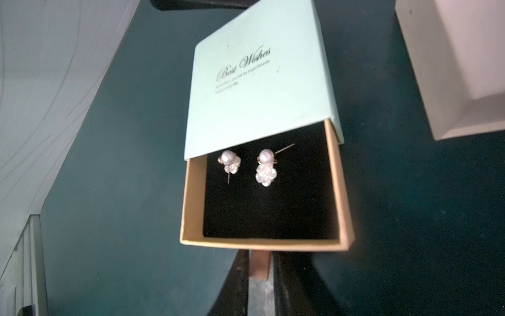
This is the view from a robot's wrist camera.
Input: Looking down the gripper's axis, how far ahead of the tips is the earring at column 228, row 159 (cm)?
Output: Around 3.2 centimeters forward.
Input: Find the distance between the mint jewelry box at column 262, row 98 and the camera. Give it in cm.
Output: It's about 9.6 centimeters away.
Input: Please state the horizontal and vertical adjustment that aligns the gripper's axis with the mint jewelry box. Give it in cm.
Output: 0.0 centimeters to the left and 7.1 centimeters up to line up with the mint jewelry box.
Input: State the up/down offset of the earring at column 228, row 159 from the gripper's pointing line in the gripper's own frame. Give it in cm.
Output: That's 3.9 centimeters up, gripper frame.
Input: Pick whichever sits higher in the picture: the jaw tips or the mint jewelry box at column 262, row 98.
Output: In the picture, the mint jewelry box at column 262, row 98 appears higher than the jaw tips.
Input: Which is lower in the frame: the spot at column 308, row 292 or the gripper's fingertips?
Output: The spot at column 308, row 292 is lower in the frame.
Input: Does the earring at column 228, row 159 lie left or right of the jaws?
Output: It's left for the earring at column 228, row 159.
